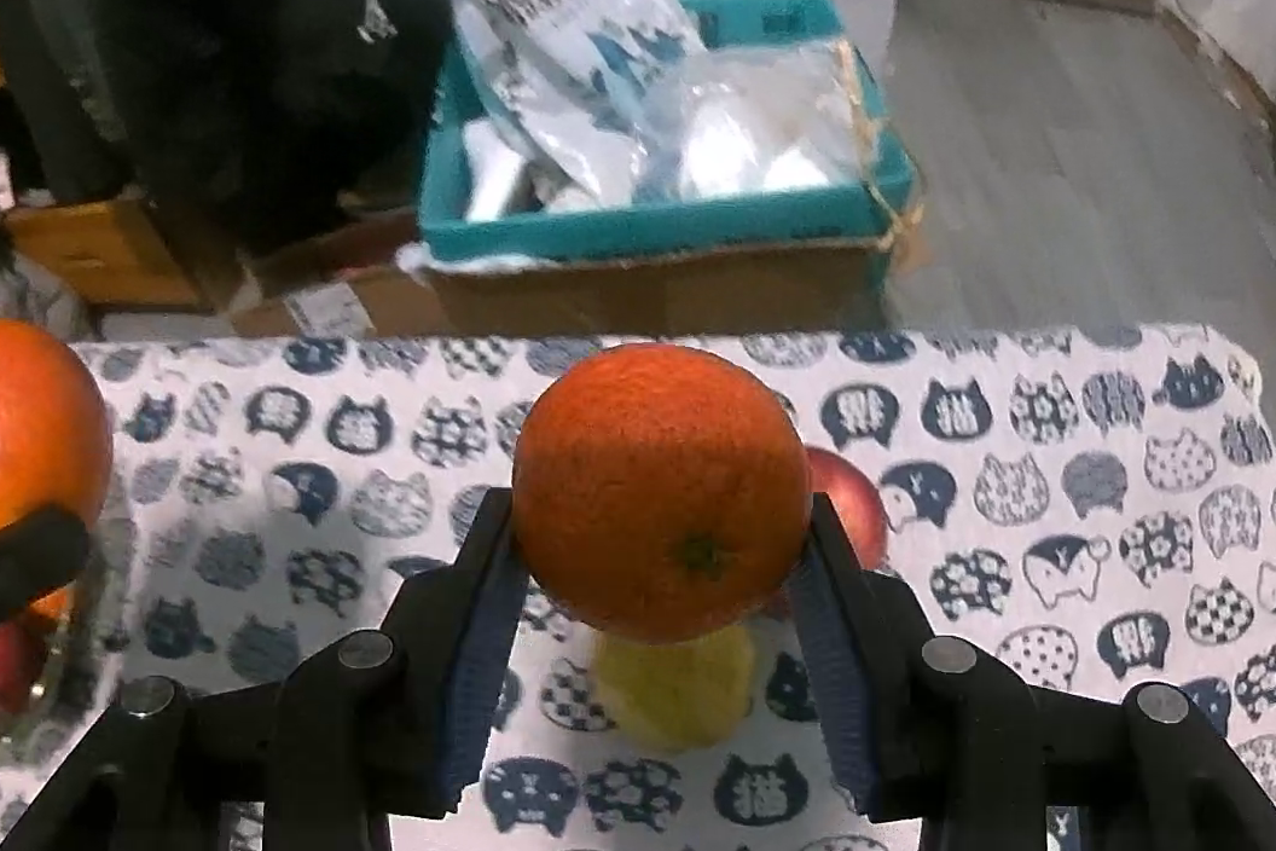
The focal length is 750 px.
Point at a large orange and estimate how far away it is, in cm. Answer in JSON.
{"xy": [661, 491], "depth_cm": 9.6}
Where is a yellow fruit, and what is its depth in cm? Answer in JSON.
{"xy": [682, 693], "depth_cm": 25.0}
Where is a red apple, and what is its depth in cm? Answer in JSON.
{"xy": [869, 517], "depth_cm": 28.8}
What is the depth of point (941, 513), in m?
0.33
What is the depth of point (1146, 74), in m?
1.24
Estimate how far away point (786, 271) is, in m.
0.55
